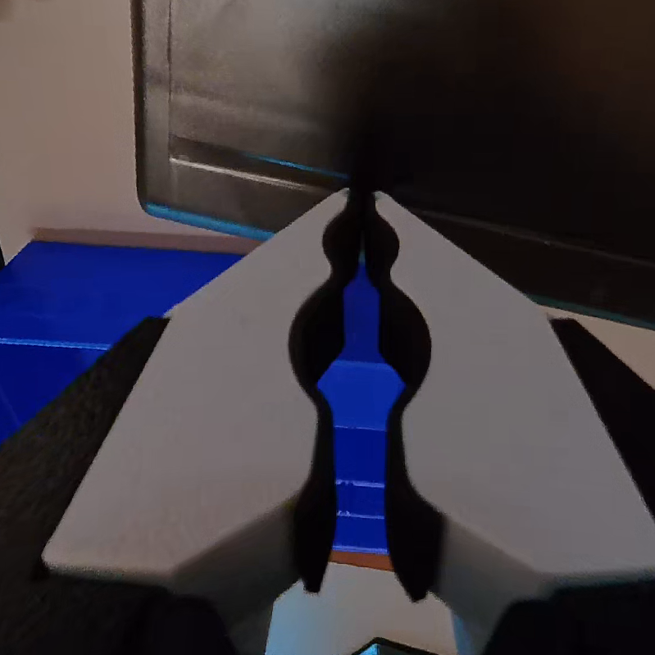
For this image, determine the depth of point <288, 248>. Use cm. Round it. 11 cm
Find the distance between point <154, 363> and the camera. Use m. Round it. 0.09 m
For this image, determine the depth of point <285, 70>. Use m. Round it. 0.13 m
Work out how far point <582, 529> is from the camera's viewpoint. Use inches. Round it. 3 in
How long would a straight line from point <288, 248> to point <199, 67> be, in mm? 49 mm
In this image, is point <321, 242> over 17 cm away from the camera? no
